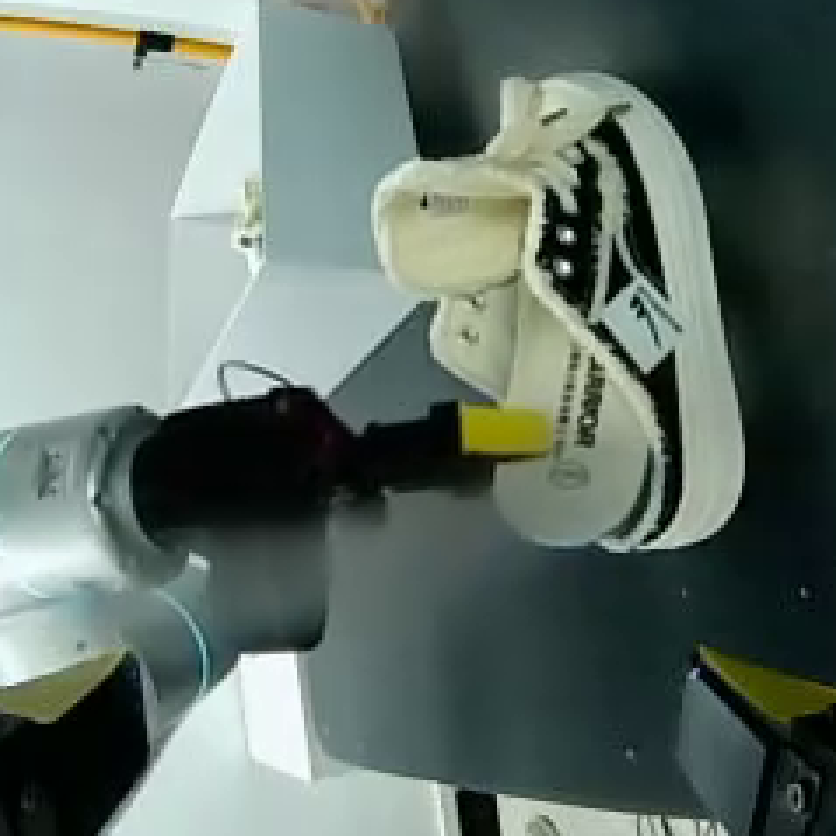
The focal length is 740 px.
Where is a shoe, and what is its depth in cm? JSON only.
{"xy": [592, 327], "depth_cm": 29.7}
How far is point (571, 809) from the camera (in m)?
1.484
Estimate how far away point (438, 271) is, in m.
0.339
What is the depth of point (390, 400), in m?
0.631
